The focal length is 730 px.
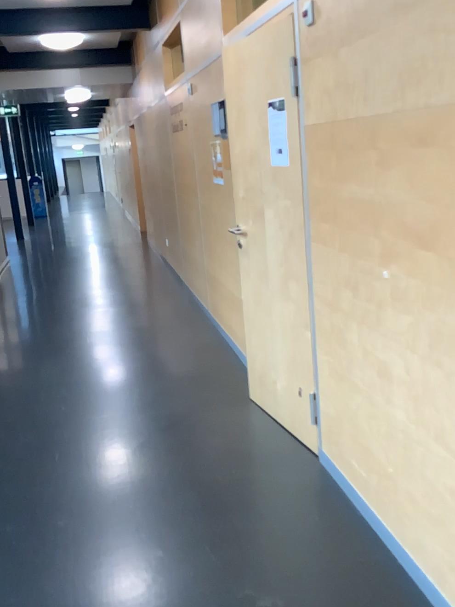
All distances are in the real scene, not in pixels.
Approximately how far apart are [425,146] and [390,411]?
3.13 feet

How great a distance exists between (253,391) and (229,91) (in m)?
1.71

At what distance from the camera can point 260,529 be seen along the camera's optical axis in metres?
2.89

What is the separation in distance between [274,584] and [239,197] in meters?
2.11

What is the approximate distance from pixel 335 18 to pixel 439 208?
978 millimetres

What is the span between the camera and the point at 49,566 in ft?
9.01

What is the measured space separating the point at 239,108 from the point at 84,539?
2209 mm

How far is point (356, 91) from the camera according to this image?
2.49 m

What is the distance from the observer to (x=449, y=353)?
79.8 inches

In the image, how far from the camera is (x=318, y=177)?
3010mm

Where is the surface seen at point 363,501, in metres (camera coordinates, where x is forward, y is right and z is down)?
(2.95, 0.55, 0.81)

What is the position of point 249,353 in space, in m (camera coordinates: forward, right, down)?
(4.27, 0.13, 0.29)

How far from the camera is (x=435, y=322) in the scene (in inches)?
82.4

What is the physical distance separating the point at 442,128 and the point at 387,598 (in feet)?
4.97

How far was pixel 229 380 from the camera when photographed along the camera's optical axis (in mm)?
4753

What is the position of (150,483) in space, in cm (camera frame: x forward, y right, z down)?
(336, -36, 84)

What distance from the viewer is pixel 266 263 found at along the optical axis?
387 cm

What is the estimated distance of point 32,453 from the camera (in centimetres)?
383
